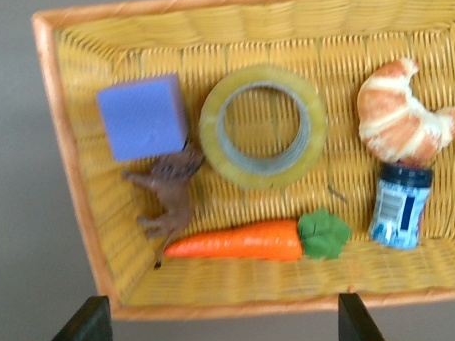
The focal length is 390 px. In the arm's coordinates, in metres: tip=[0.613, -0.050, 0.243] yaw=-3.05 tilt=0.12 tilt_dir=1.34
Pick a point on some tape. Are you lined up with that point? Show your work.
Tape: at (250, 172)
Going straight down, the gripper lands at: (244, 177)
Gap right in the image: about 0.004 m
Gap up in the image: about 0.005 m
Image right, in the arm's axes = (cos(yaw), sin(yaw)) = (cos(-3.05), sin(-3.05)) = (-0.996, -0.091)
Image up, in the arm's axes = (-sin(yaw), cos(yaw)) = (0.091, -0.996)
Move = gap right * image right + gap up * image up = 0.004 * (-0.996, -0.091) + 0.005 * (0.091, -0.996) = (-0.004, -0.005) m
Goal = tip + move = (0.613, -0.050) + (-0.004, -0.005) = (0.609, -0.055) m
Distance to move = sqrt((-0.004)^2 + (-0.005)^2) = 0.006 m
Lined up (within 0.02 m)? 0.006 < 0.02, so yes
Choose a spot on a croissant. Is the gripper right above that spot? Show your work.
Croissant: at (399, 130)
Going straight down, the gripper lands at: (244, 177)
Gap right in the image: about 0.135 m
Gap up in the image: about 0.042 m
Image right, in the arm's axes = (cos(yaw), sin(yaw)) = (cos(-3.05), sin(-3.05)) = (-0.996, -0.091)
Image up, in the arm's axes = (-sin(yaw), cos(yaw)) = (0.091, -0.996)
Move = gap right * image right + gap up * image up = 0.135 * (-0.996, -0.091) + 0.042 * (0.091, -0.996) = (-0.131, -0.054) m
Goal = tip + move = (0.613, -0.050) + (-0.131, -0.054) = (0.482, -0.104) m
Distance to move = sqrt((-0.131)^2 + (-0.054)^2) = 0.142 m
Lined up (within 0.02 m)? 0.142 >= 0.02, so no
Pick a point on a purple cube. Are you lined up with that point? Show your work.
Purple cube: at (143, 110)
Going straight down, the gripper lands at: (244, 177)
Gap right in the image: about -0.082 m
Gap up in the image: about 0.063 m
Image right, in the arm's axes = (cos(yaw), sin(yaw)) = (cos(-3.05), sin(-3.05)) = (-0.996, -0.091)
Image up, in the arm's axes = (-sin(yaw), cos(yaw)) = (0.091, -0.996)
Move = gap right * image right + gap up * image up = -0.082 * (-0.996, -0.091) + 0.063 * (0.091, -0.996) = (0.087, -0.055) m
Goal = tip + move = (0.613, -0.050) + (0.087, -0.055) = (0.700, -0.105) m
Distance to move = sqrt(0.087^2 + (-0.055)^2) = 0.103 m
Lined up (within 0.02 m)? 0.103 >= 0.02, so no
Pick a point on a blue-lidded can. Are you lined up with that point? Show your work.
Blue-lidded can: at (403, 185)
Going straight down, the gripper lands at: (244, 177)
Gap right in the image: about 0.145 m
Gap up in the image: about -0.010 m
Image right, in the arm's axes = (cos(yaw), sin(yaw)) = (cos(-3.05), sin(-3.05)) = (-0.996, -0.091)
Image up, in the arm's axes = (-sin(yaw), cos(yaw)) = (0.091, -0.996)
Move = gap right * image right + gap up * image up = 0.145 * (-0.996, -0.091) + (-0.010) * (0.091, -0.996) = (-0.145, -0.003) m
Goal = tip + move = (0.613, -0.050) + (-0.145, -0.003) = (0.468, -0.053) m
Distance to move = sqrt((-0.145)^2 + (-0.003)^2) = 0.145 m
Lined up (within 0.02 m)? 0.145 >= 0.02, so no
